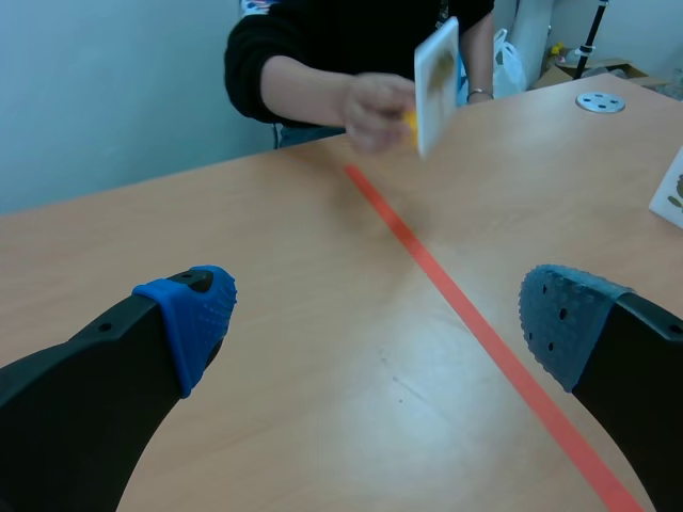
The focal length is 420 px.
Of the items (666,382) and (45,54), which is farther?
(45,54)

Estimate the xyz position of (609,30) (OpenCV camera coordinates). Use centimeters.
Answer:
(138.9, -122.9, 217.6)

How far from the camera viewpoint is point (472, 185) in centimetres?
55.7

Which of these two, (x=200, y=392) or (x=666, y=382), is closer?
(x=666, y=382)

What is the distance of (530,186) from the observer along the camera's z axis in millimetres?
552

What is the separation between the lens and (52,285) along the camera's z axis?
1.492 feet

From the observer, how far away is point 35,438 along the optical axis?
62 millimetres

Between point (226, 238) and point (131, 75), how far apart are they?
1.974 ft

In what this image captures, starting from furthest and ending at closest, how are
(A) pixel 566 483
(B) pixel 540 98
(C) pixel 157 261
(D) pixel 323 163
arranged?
(B) pixel 540 98 > (D) pixel 323 163 > (C) pixel 157 261 > (A) pixel 566 483

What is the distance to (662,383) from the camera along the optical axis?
0.077 metres

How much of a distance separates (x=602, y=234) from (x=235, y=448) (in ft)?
1.468

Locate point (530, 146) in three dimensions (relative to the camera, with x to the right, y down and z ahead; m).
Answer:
(0.278, -0.176, 0.625)

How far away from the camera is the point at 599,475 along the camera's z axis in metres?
0.296

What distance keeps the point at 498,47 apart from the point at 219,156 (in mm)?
1454

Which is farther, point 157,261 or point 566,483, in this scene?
point 157,261

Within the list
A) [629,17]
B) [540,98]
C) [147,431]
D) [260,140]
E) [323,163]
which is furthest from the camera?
[629,17]

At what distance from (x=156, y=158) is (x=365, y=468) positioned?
92.2 centimetres

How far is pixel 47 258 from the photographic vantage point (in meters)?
0.487

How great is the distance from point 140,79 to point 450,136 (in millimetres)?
668

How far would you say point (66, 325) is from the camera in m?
0.413

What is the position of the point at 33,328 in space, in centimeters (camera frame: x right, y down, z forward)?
(-31.0, 6.4, 41.4)

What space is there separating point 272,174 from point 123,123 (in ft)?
1.713

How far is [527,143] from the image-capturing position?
63.0 cm
